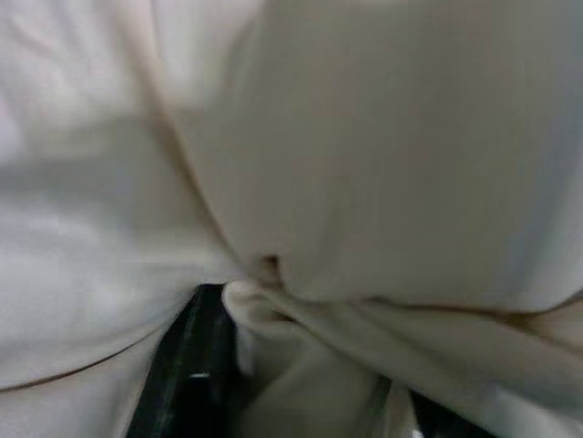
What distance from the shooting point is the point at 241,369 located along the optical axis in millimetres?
75

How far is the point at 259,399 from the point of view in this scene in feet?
0.240

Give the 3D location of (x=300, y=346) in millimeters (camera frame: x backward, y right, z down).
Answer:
(-72, 1, 25)

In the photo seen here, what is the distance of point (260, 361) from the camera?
0.074m

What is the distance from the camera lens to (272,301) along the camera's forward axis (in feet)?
0.235

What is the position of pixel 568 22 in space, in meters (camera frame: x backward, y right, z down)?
(-0.097, 0.071, -0.051)

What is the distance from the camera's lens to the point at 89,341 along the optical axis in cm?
7.1

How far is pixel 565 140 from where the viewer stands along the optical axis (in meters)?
0.099

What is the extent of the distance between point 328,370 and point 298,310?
0.013 meters

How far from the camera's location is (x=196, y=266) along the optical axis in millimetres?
70

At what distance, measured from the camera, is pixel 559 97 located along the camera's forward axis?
0.321ft

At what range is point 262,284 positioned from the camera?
7.2 cm

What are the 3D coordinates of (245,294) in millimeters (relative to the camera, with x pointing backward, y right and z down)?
(-72, -10, 15)
